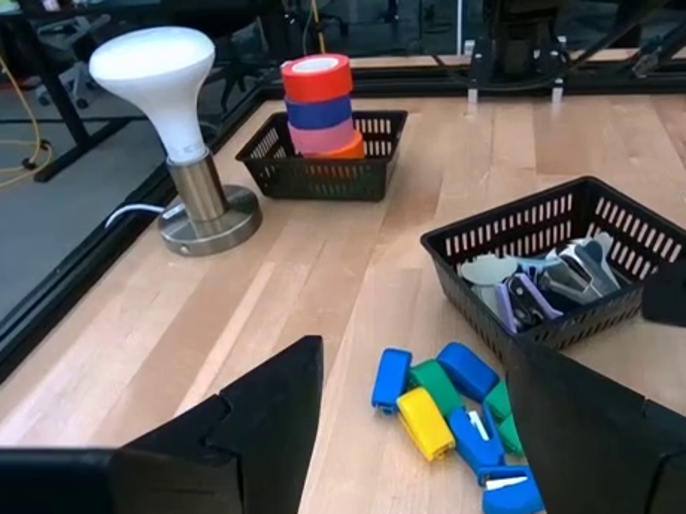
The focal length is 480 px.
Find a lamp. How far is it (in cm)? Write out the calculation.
Pixel: (149, 66)
Endpoints: (139, 30), (233, 244)
Apparent size = sqrt((233 - 139)^2 + (244 - 30)^2) = 234 px
Physical size: about 18.7 cm
Depth = focal length * physical size / apparent size = 480 * 18.7 / 234 = 38.4 cm
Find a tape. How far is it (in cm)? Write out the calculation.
Pixel: (315, 75)
Endpoints: (284, 82), (349, 74)
Apparent size = sqrt((349 - 284)^2 + (82 - 74)^2) = 65 px
Physical size: about 5.9 cm
Depth = focal length * physical size / apparent size = 480 * 5.9 / 65 = 43.6 cm
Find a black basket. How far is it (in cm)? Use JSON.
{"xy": [580, 209], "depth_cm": 39.1}
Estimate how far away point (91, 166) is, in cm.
269.6
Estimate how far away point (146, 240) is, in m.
0.47
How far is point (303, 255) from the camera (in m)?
0.43
